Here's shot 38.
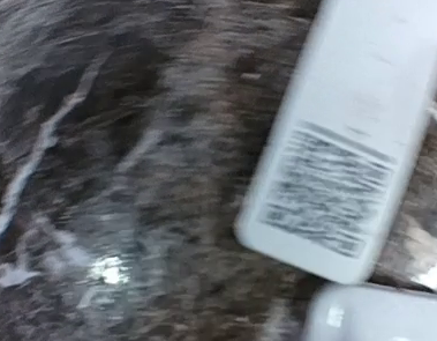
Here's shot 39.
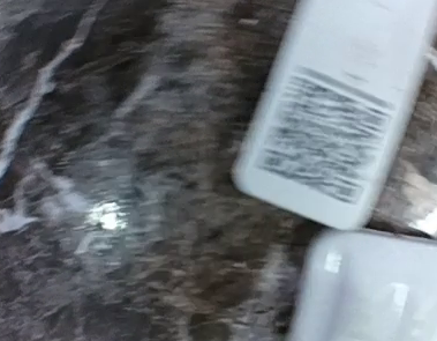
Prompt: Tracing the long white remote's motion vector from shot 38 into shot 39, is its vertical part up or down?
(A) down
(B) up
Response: B

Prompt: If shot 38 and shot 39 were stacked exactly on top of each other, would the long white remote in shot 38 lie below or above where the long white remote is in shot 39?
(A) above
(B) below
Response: B

